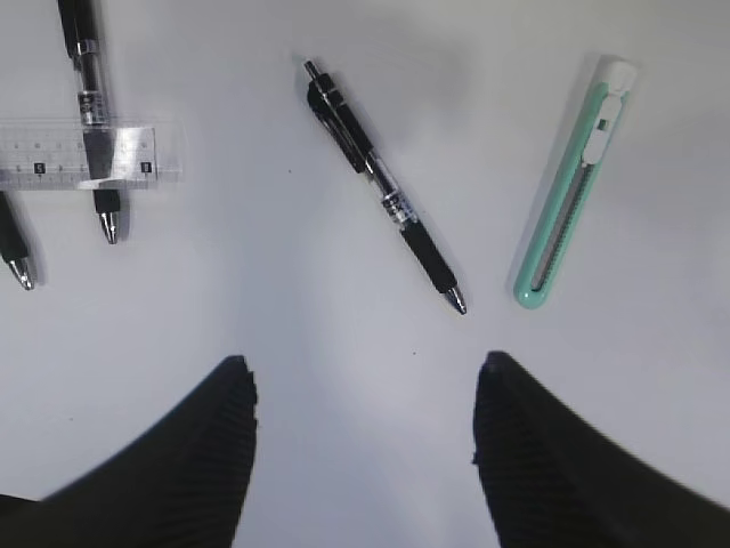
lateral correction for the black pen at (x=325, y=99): left
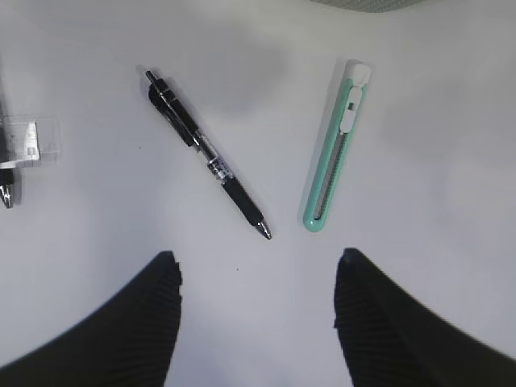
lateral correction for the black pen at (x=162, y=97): left
